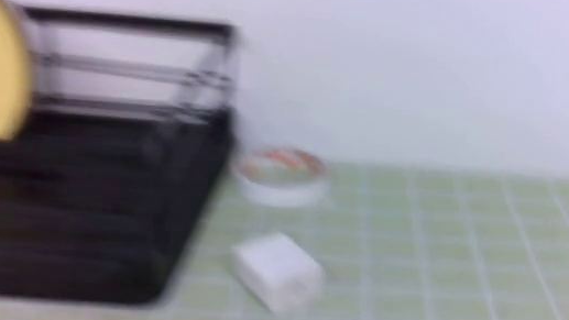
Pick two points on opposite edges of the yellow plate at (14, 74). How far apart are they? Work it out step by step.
Physical span ~ 11.2 cm
Opposite edges: (14, 11), (14, 135)
Apparent span = 135 - 11 = 124 px
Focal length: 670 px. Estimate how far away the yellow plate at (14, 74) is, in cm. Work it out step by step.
Depth = focal length * physical span / apparent span = 670 * 11.2 / 124 = 60.5 cm
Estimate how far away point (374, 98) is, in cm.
66.7
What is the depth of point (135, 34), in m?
0.658
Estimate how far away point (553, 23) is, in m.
0.622
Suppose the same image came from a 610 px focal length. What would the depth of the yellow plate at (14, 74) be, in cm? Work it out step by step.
Depth = focal length * physical span / apparent span = 610 * 11.2 / 124 = 55.1 cm
